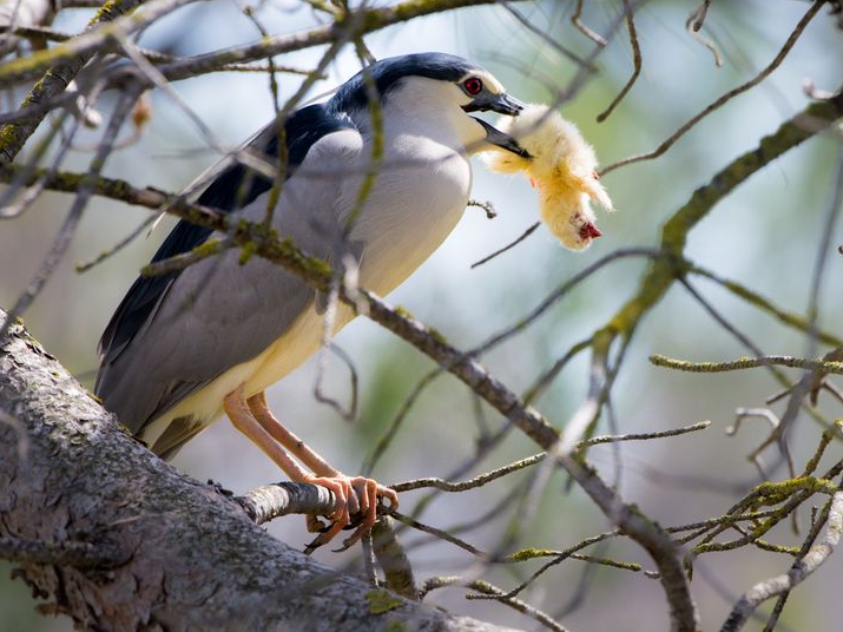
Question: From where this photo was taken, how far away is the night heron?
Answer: It's roughly 1.54m from the lens.

